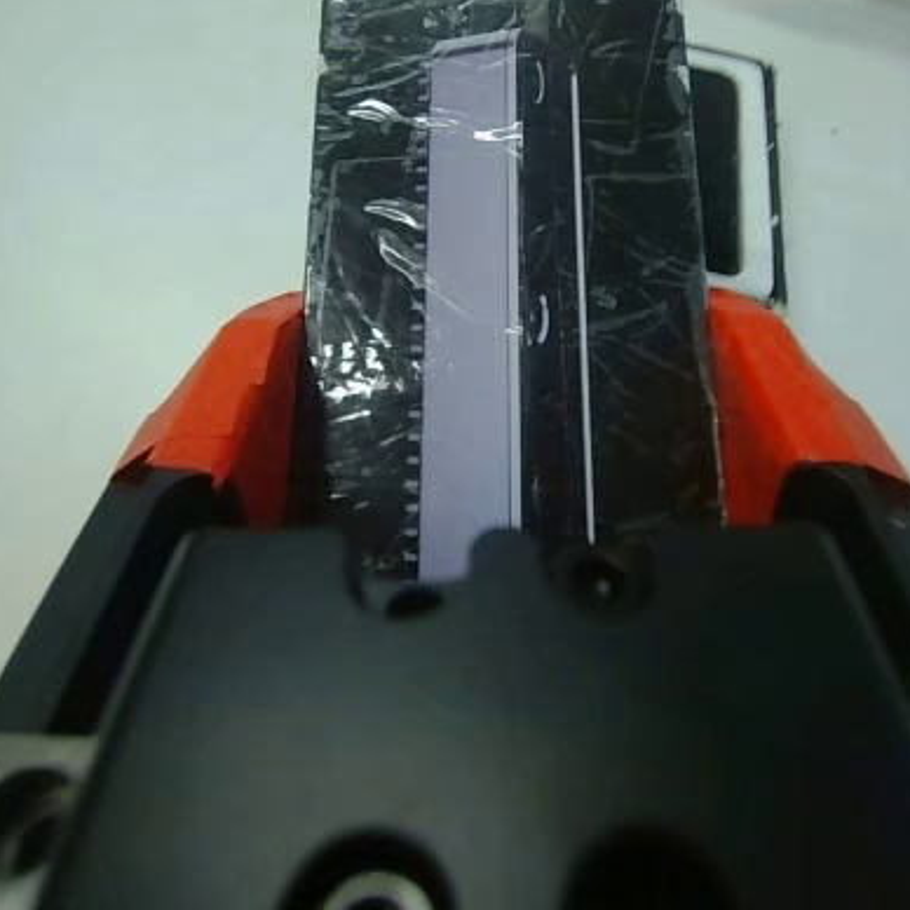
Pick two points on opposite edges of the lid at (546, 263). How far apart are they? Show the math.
True size ≈ 6.6 cm
Edge pixels: (307, 279), (705, 254)
Size in pixels = √((705 - 307)² + (279 - 254)²) = 399 px
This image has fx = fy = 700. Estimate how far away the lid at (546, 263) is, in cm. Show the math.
Depth = focal length · true size / size in pixels = 700 · 6.6 / 399 = 11.6 cm
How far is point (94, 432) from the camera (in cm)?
14.5
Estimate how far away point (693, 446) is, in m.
0.106
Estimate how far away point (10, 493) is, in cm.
13.5
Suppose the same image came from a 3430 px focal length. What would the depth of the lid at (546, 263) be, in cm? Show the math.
Depth = focal length · true size / size in pixels = 3430 · 6.6 / 399 = 56.7 cm
